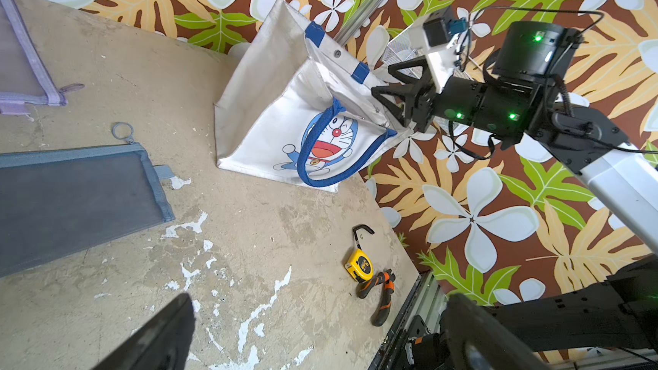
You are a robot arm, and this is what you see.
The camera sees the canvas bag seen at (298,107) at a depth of 0.40 m.
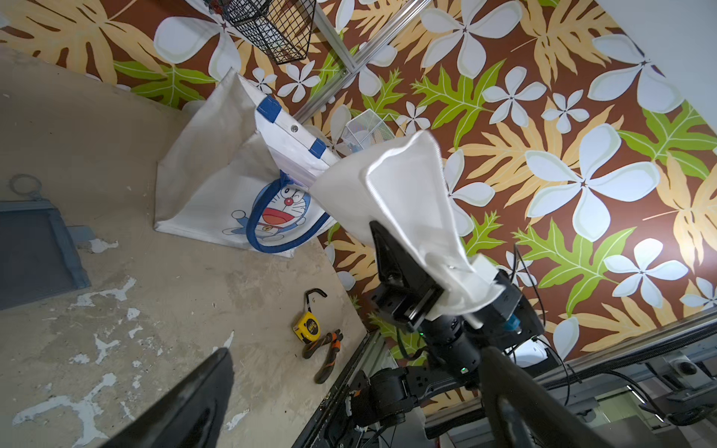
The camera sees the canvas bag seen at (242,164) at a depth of 0.38 m.
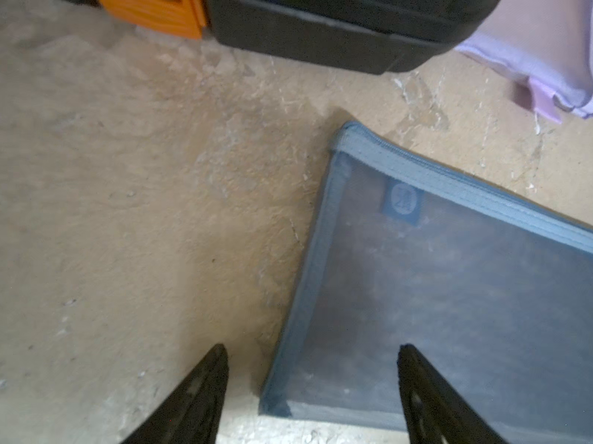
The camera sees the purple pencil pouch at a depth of 0.15 m.
